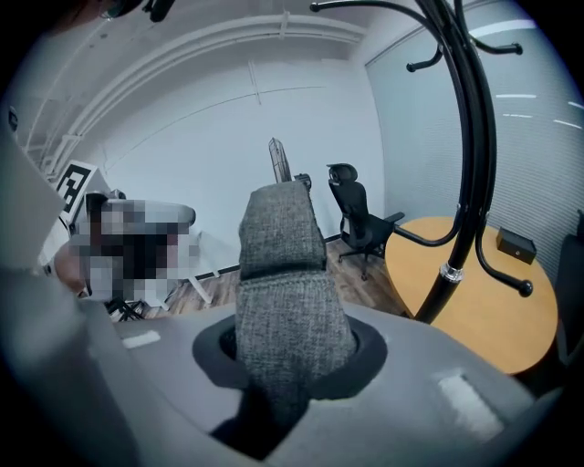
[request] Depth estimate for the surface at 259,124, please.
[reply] 128.0 cm
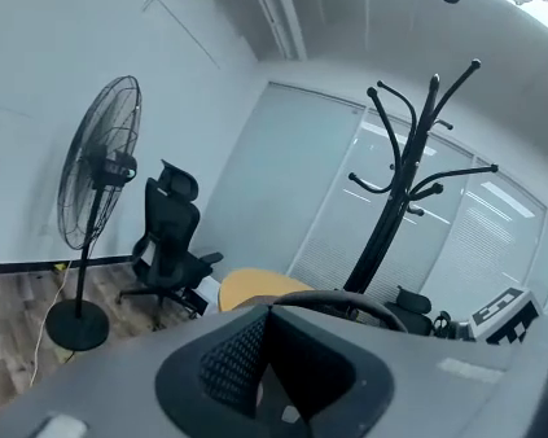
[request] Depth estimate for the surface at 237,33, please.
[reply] 143.5 cm
